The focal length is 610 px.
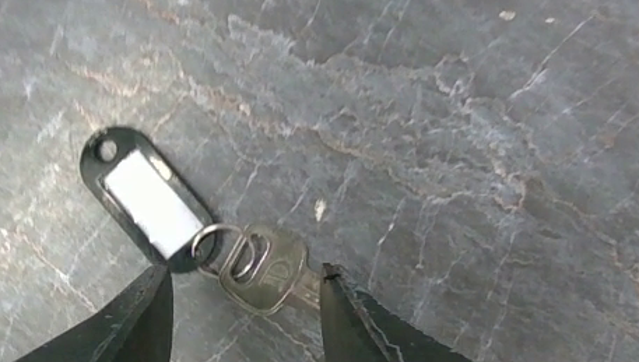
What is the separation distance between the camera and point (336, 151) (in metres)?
0.173

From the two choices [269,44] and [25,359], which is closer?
[25,359]

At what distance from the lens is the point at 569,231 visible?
17.4 centimetres

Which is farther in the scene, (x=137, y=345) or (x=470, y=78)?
(x=470, y=78)

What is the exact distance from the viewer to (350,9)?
0.174m

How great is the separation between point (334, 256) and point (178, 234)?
45mm

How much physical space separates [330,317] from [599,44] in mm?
110

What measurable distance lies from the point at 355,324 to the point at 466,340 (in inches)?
3.17

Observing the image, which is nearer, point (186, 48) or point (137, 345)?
point (137, 345)

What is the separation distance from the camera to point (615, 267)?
0.175 meters

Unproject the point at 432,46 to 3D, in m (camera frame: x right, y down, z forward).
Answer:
(0.031, -0.037, 0.175)

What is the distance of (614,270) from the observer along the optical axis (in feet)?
0.572

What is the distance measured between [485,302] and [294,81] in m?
0.082

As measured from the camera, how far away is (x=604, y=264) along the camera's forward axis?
17.4 cm

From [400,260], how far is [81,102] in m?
0.102

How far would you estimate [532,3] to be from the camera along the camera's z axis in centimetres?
17.6

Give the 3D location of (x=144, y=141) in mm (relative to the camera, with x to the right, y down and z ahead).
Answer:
(-50, -11, 170)

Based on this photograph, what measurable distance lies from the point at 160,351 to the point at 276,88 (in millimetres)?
83

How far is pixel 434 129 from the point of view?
0.174 metres

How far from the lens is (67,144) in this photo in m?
0.170

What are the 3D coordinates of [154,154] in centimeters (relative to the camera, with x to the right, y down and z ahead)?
(-4.7, -0.8, 17.0)
